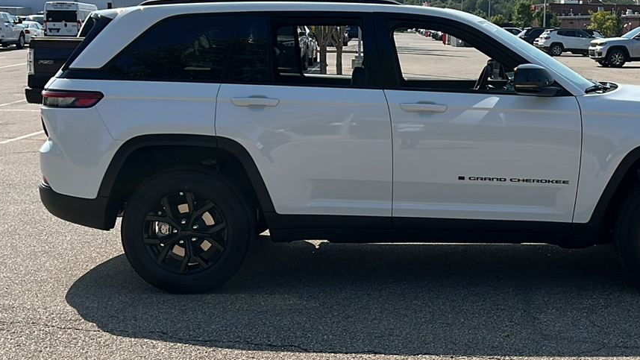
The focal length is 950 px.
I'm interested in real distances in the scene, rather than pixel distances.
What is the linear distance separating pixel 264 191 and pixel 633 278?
8.07ft

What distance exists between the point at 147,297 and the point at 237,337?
1040 mm

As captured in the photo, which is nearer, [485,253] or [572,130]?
[572,130]

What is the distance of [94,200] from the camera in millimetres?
6263

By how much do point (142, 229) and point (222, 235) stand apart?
0.50 metres

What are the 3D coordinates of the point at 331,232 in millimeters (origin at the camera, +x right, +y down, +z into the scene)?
(77, 337, 6100)

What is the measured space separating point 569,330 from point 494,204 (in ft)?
3.16

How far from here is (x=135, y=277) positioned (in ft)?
22.0

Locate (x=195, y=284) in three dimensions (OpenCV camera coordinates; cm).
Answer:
(-78, 66, 616)

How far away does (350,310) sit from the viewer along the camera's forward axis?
5823 millimetres

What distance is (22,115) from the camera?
57.6ft

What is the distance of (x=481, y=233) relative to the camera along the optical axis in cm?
596

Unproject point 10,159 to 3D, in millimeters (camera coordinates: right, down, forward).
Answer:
(-3768, -254, 12136)

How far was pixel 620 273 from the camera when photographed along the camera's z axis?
21.4 ft

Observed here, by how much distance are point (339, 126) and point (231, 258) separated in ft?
3.53

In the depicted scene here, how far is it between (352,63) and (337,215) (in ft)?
3.24

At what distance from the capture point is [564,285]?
20.4ft

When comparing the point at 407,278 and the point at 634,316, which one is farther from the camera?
the point at 407,278

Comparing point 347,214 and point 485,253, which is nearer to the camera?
point 347,214

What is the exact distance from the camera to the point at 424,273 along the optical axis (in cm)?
666

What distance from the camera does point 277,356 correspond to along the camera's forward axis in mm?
5076
